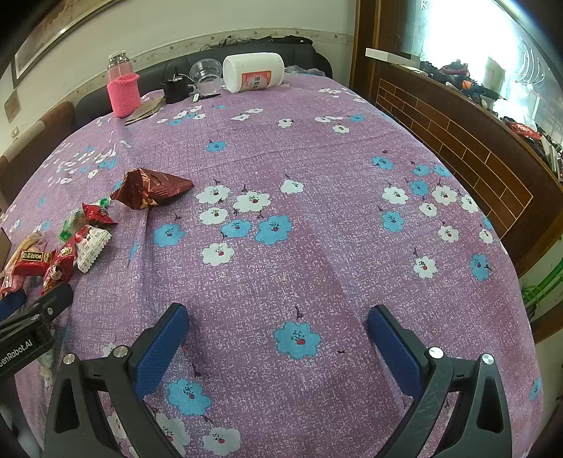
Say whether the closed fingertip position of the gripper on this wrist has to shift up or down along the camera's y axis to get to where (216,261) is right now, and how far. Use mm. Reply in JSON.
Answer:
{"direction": "up", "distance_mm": 25}

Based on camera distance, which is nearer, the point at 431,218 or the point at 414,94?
the point at 431,218

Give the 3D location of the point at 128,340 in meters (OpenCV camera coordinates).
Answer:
(-0.084, 0.054, 0.090)

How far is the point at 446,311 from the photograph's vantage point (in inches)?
4.21

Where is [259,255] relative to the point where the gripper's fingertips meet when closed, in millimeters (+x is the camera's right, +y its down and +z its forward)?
(-13, -29, 6)

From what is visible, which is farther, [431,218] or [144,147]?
[144,147]

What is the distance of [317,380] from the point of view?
0.299 feet

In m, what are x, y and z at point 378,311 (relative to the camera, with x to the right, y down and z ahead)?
(0.051, 0.035, 0.097)

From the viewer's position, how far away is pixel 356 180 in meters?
0.18

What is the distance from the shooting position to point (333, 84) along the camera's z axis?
1.274 feet

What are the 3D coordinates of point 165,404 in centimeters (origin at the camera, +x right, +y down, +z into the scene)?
(-6.0, 8.6, 7.9)

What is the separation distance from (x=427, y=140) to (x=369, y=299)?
87.8 centimetres

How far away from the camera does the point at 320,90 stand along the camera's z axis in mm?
351

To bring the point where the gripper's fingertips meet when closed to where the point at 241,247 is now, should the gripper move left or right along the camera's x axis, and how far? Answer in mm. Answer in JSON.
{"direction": "left", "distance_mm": 25}

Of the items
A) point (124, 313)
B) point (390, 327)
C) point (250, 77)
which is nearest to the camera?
point (390, 327)

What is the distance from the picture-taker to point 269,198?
166 mm

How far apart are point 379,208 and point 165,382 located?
191 mm

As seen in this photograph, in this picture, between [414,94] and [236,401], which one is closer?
[236,401]

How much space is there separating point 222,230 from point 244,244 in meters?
0.02

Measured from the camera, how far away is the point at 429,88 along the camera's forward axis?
0.53 meters

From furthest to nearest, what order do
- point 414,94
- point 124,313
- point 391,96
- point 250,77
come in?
point 391,96, point 414,94, point 250,77, point 124,313

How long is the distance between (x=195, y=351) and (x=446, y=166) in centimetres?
89.7

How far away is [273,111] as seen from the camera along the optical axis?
0.913 ft

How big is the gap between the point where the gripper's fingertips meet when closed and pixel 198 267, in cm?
5.6

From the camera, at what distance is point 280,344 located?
103mm

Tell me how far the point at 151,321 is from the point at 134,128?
387mm

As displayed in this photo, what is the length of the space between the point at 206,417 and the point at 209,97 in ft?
1.60
